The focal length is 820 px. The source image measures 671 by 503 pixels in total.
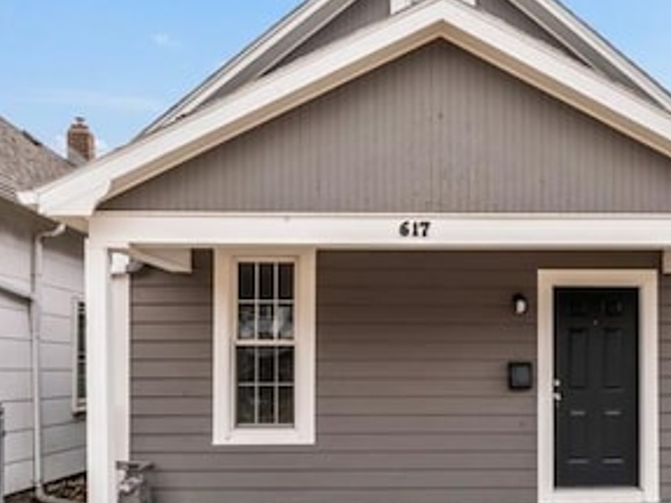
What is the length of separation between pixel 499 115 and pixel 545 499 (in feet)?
12.2

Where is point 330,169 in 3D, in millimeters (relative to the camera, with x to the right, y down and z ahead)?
(-22, -584, 5914)

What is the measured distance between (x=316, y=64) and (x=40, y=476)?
628 centimetres

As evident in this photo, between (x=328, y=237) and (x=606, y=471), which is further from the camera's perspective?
(x=606, y=471)

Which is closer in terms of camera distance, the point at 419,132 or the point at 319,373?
the point at 419,132

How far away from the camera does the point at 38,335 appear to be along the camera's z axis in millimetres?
9857

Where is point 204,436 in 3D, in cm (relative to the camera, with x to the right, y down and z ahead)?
(-119, 171, 772)

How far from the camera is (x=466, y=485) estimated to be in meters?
7.55

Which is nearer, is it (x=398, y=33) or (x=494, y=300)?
(x=398, y=33)

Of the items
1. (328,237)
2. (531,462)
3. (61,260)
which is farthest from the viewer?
(61,260)

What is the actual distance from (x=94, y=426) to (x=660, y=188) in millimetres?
4368

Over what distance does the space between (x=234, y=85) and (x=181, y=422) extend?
132 inches

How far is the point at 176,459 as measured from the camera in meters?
7.74

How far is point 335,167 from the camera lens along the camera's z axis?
5.91m

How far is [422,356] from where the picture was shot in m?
7.65

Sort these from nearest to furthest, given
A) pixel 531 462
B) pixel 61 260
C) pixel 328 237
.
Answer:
pixel 328 237
pixel 531 462
pixel 61 260

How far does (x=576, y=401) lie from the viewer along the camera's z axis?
762 centimetres

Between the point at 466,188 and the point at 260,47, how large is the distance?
10.9ft

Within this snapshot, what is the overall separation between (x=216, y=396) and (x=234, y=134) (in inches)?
111

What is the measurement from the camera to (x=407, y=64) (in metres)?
5.99

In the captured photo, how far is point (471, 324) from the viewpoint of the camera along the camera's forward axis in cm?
762

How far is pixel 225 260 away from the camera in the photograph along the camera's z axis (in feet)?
25.5

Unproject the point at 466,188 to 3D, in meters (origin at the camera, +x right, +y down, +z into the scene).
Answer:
(0.95, -0.45, 5.85)
